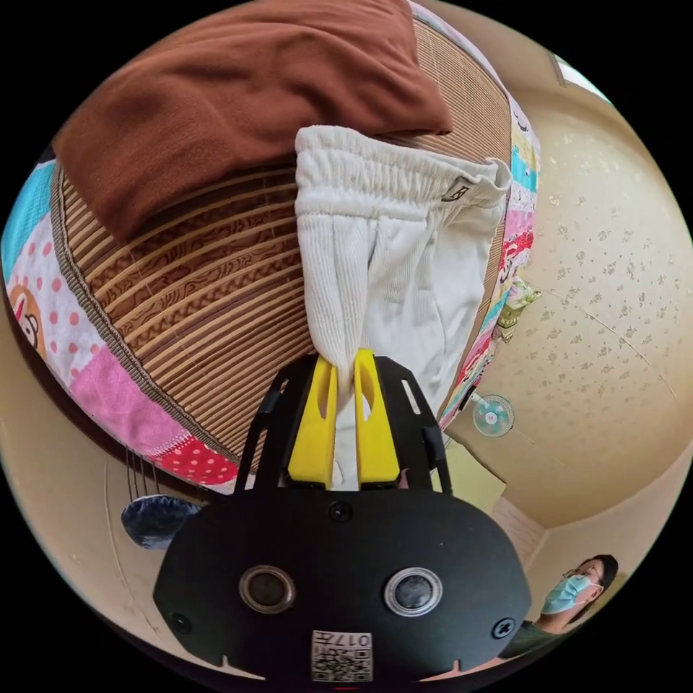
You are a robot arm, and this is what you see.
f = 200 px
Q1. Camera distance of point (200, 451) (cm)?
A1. 15.3

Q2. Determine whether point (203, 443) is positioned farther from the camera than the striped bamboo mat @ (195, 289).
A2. Yes

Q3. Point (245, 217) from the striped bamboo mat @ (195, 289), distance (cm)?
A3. 5.2

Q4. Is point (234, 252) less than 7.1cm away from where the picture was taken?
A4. No

